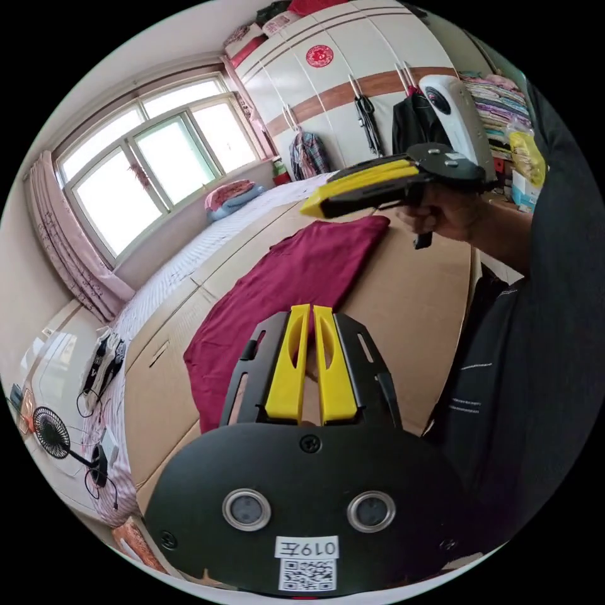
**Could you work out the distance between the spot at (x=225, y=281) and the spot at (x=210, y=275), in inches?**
roughly 10.6 in

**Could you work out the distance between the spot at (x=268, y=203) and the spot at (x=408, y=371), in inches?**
roughly 98.6 in

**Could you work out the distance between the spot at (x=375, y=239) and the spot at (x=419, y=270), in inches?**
roughly 8.3 in

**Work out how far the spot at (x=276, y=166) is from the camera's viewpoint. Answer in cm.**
roughly 401.2 cm

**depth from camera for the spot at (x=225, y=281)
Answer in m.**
roughly 0.886 m

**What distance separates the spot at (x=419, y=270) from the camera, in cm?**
roughly 44.8 cm

